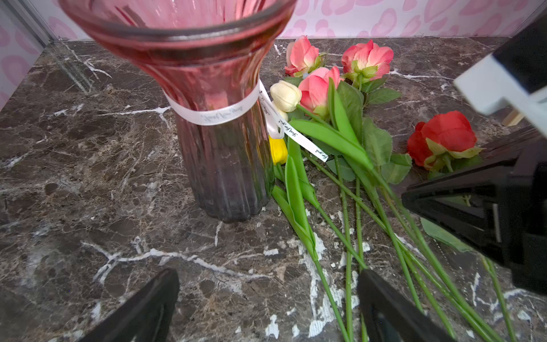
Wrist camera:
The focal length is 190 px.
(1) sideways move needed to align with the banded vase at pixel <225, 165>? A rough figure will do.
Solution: Close to 3 cm left.
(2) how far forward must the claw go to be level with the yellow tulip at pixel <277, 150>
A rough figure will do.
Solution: The yellow tulip at pixel <277, 150>: 18 cm.
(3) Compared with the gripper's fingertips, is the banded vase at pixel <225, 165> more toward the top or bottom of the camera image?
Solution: The banded vase at pixel <225, 165> is closer to the top edge than the gripper's fingertips.
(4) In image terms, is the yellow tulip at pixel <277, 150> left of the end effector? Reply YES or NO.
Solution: NO
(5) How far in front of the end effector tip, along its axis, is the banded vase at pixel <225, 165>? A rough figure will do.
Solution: It's 7 cm.
